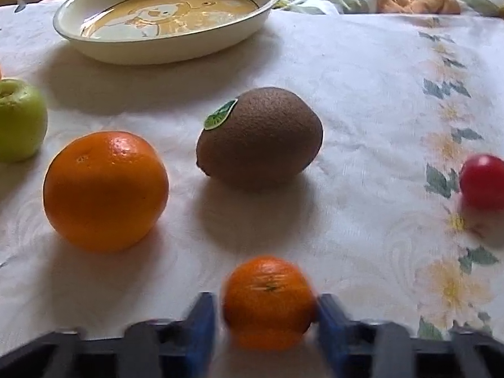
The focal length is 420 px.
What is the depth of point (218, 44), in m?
0.274
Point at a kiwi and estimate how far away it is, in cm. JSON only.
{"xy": [261, 138], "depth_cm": 18.1}
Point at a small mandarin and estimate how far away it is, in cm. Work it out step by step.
Position in the image: (269, 301)
Edge pixels: (222, 303), (315, 303)
Size in pixels = 315 - 222 = 93 px
Physical size ≈ 3.0 cm
Distance from the camera = focal length · physical size / size in pixels = 420 · 3.0 / 93 = 13.5 cm
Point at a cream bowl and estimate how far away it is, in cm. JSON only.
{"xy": [168, 44], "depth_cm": 25.3}
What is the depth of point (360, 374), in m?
0.093
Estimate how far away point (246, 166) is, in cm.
18.4
